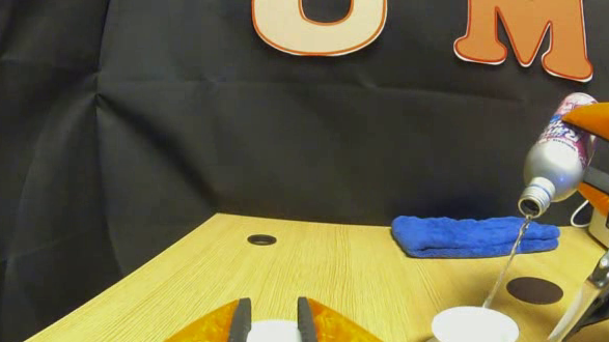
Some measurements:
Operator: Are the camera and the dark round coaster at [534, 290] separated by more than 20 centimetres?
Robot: yes
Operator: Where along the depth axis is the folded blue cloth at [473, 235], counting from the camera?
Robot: 61.4 centimetres
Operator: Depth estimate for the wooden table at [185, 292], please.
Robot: 40.9 centimetres
